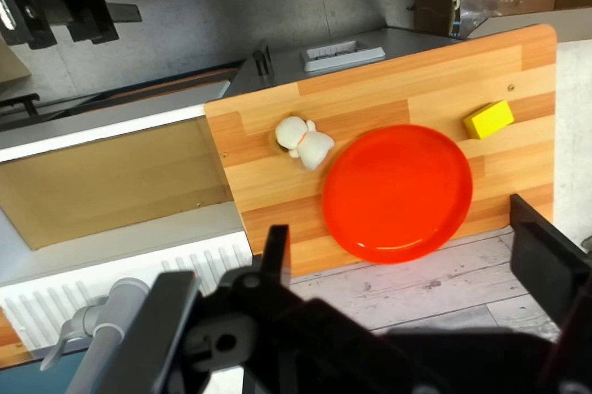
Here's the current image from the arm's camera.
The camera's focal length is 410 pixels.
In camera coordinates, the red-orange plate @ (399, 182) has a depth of 19.6 inches.
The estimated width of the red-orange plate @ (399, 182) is 7.1 inches.
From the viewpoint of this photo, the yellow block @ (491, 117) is 17.5 inches away.
